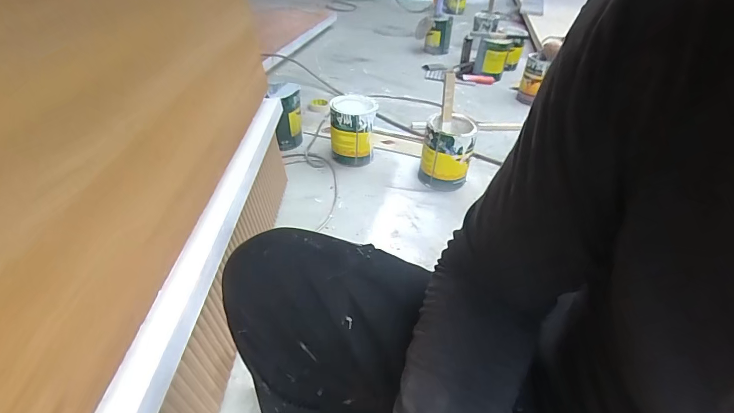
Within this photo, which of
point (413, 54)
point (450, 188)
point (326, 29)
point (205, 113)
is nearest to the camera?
point (205, 113)

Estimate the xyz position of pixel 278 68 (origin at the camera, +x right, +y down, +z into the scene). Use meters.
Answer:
(-0.423, -0.658, 1.787)

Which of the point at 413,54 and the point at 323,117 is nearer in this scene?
the point at 323,117

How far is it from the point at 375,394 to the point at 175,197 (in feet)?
3.16

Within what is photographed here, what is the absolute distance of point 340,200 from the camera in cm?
115.0

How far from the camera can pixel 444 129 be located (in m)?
1.15

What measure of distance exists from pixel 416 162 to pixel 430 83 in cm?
67.5

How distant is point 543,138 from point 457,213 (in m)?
0.91

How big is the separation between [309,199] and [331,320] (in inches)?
31.61

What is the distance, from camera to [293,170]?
125.1 cm

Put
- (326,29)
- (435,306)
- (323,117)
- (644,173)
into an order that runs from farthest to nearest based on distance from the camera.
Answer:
(326,29), (323,117), (435,306), (644,173)

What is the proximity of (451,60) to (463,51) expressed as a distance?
0.736 feet

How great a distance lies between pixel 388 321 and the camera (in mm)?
362

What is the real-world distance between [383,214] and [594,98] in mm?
927

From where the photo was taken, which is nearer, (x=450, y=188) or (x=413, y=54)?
(x=450, y=188)

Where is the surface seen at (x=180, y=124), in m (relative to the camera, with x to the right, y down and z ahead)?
(-0.496, -0.218, 0.997)

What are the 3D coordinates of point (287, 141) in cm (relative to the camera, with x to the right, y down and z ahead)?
(-27.8, -22.6, 130.9)

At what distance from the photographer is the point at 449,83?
1.10 meters

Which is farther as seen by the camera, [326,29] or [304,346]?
[326,29]

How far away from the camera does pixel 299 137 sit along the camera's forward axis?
135.4 centimetres

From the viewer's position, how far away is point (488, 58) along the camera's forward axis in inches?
63.86

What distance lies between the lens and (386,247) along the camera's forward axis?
1.01 metres

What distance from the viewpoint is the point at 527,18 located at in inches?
86.57
